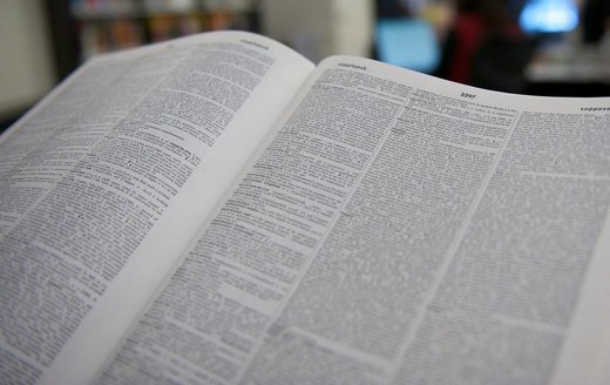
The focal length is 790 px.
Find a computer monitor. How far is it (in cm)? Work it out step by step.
Pixel: (407, 44)
Opposite edges: (375, 28), (439, 58)
Size in pixels = sqrt((439 - 375)^2 + (58 - 28)^2) = 71 px
Actual size ≈ 41.0 cm
Depth = focal length * actual size / size in pixels = 790 * 41.0 / 71 = 456.2 cm
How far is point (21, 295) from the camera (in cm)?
204.6
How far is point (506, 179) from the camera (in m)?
2.073
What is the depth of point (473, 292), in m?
2.012
